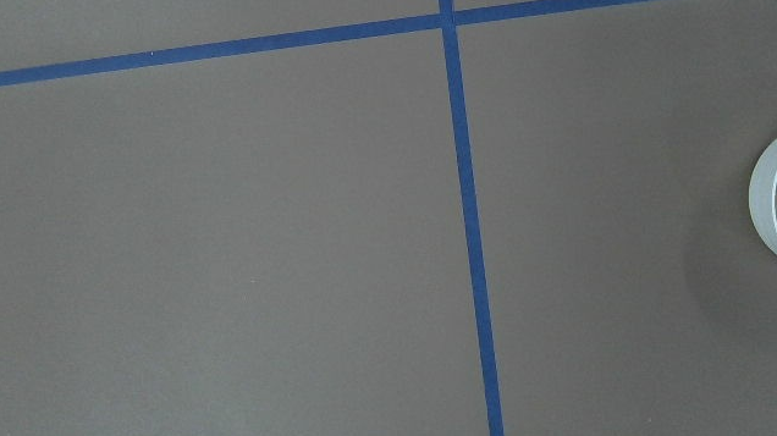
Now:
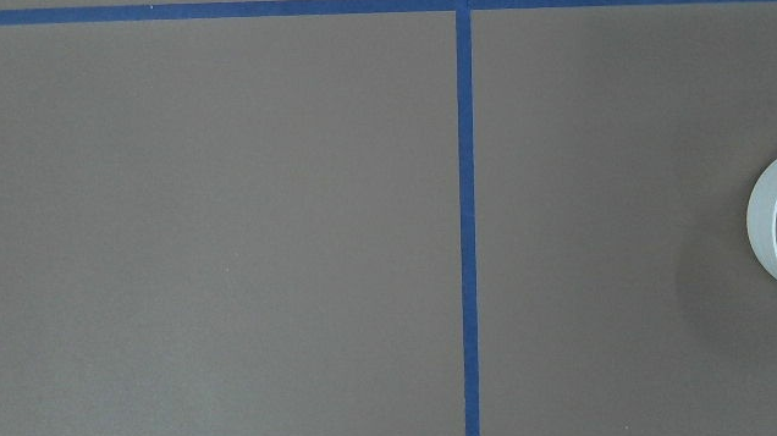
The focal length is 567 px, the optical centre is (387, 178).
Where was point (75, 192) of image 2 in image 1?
[95, 235]
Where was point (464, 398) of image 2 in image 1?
[486, 404]
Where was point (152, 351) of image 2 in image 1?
[180, 381]
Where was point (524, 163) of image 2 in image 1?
[523, 168]
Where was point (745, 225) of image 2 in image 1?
[748, 208]
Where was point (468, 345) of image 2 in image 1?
[485, 351]
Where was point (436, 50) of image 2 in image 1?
[427, 68]
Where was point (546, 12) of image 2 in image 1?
[530, 21]
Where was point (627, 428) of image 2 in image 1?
[650, 420]
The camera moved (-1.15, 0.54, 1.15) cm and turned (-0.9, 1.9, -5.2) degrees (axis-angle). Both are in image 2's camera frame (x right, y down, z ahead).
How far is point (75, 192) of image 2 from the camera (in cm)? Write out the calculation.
In image 1: (95, 235)
Lens distortion: small
Corrected for the turn = (95, 235) rotated by (0.9, -1.9, 5.2) degrees = (67, 199)
Disparity in x = 67 - 75 = -8 px, too small to triangulate
Estimated depth ≈ 38.8 cm
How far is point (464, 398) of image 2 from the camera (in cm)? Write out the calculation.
In image 1: (486, 404)
Lens distortion: small
Corrected for the turn = (486, 404) rotated by (0.9, -1.9, 5.2) degrees = (446, 400)
Disparity in x = 446 - 464 = -18 px
Pixels from centre = 446 - 387 = 59 px
Depth = (focal length · move right - pixels from centre · move ahead) / disparity = (567 · (-1.15) - 59 · 1.15) / (-18) = (-652.05 - 67.85) / (-18) = -719.9 / (-18) = 40.0 cm
